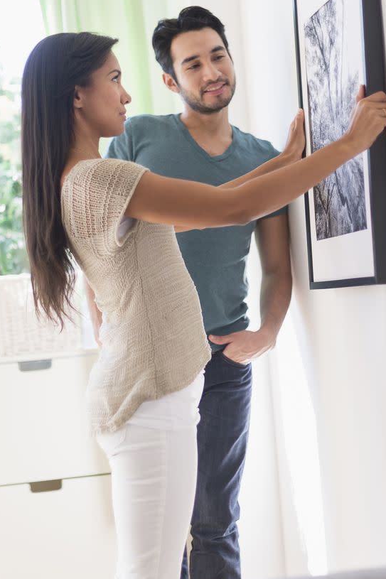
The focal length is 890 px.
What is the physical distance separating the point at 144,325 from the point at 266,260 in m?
0.70

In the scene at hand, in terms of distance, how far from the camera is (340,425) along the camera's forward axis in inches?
74.0

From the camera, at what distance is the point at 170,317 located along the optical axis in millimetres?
1598

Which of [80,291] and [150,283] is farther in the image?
[80,291]

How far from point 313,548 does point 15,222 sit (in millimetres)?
1505

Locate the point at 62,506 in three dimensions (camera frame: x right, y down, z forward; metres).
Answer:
(-0.41, 0.68, 2.72)

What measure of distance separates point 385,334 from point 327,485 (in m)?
0.59

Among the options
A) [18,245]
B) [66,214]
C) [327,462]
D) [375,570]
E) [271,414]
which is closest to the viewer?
[375,570]

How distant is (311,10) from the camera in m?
1.77

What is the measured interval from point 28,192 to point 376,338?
69cm

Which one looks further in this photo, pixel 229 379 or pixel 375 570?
pixel 229 379

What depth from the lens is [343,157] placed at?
1448mm

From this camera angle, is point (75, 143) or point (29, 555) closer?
point (75, 143)

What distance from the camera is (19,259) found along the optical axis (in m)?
3.03

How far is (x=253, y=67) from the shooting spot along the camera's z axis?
95.0 inches

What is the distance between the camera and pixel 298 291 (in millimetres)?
2173

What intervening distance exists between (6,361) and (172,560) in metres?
1.25

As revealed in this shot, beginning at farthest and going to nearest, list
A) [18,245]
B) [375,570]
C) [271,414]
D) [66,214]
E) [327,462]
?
[18,245], [271,414], [327,462], [66,214], [375,570]

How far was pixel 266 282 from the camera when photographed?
87.5 inches

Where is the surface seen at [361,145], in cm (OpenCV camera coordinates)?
(27, -23, 145)

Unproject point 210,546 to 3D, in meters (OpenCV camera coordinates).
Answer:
(0.04, 0.64, 2.17)

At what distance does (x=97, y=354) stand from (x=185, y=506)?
3.89ft

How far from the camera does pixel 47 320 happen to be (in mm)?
2614
